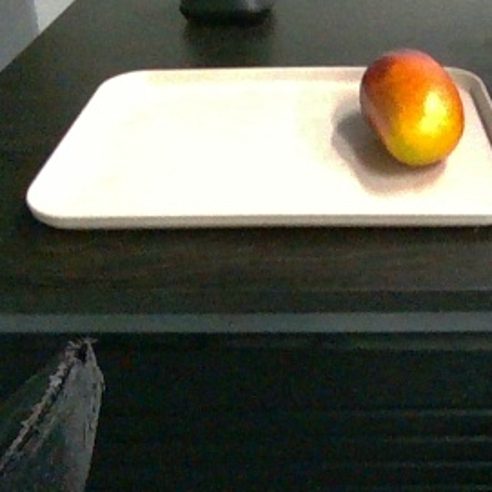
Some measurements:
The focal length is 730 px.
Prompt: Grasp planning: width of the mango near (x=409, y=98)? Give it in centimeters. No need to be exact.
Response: Roughly 6 cm.

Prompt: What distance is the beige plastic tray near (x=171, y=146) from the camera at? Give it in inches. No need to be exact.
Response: It's 20 in away.

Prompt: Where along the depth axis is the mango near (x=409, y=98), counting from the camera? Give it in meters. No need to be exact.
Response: Its depth is about 0.46 m.

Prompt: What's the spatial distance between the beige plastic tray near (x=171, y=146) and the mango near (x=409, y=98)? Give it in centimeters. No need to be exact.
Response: Roughly 17 cm in a straight line.

